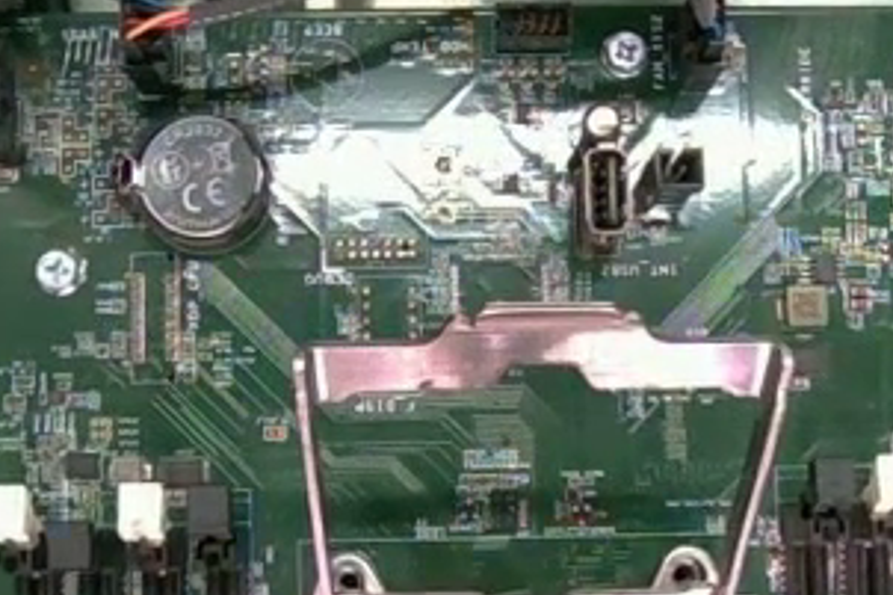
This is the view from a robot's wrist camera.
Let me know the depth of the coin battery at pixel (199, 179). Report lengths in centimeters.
I'd estimate 18.9 cm.

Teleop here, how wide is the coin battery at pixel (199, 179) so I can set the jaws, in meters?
My estimate is 0.022 m.

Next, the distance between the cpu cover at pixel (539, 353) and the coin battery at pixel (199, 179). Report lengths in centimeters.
Approximately 7.9 cm.

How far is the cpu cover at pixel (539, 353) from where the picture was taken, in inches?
5.5 in.

